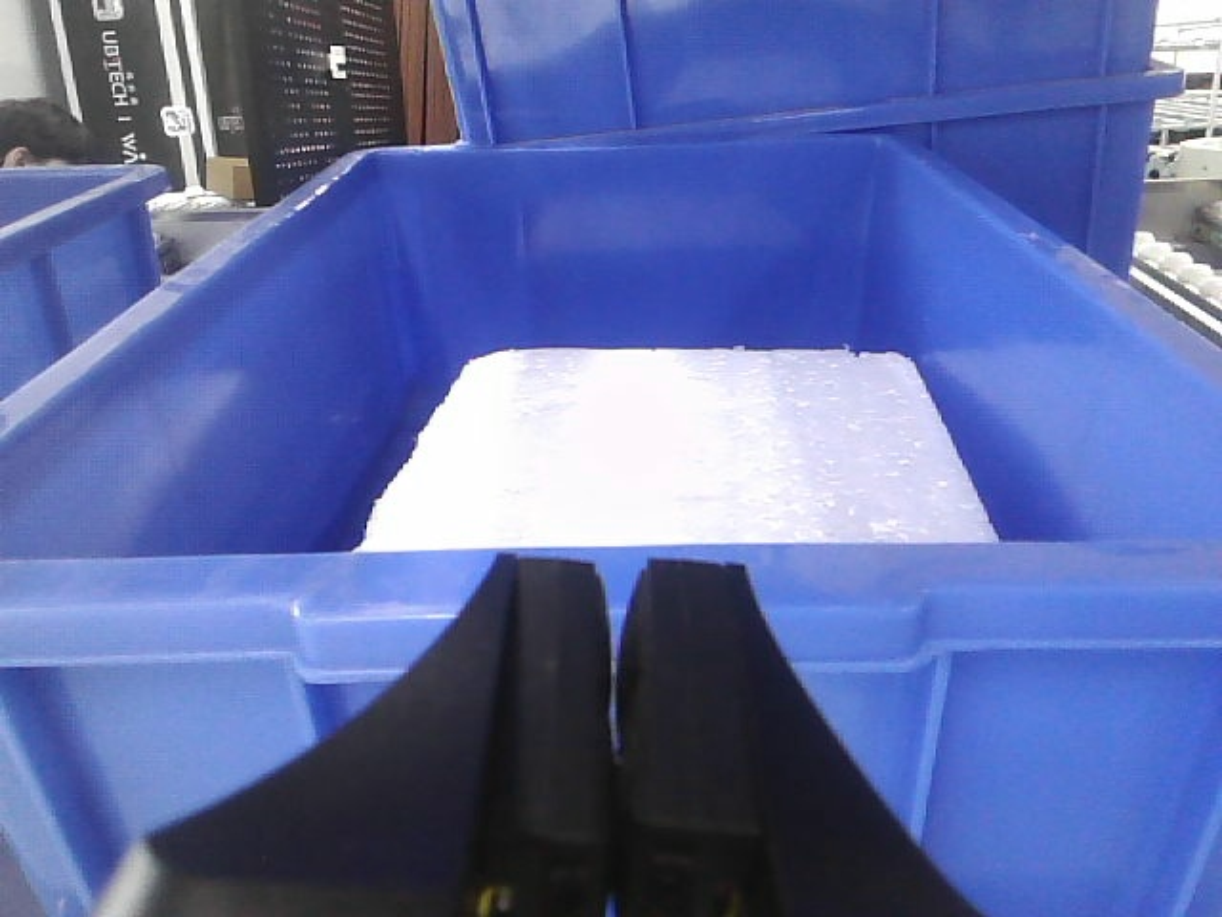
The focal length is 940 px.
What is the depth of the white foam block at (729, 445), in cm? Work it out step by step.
True span ≈ 23.6 cm
Endpoints: (417, 450), (952, 443)
Span in pixels = √((952 - 417)² + (450 - 443)²) = 535 px
Depth = focal length × true span / span in pixels = 940 × 23.6 / 535 = 41.5 cm
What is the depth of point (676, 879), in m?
0.078
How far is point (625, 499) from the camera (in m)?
0.382
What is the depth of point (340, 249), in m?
0.534
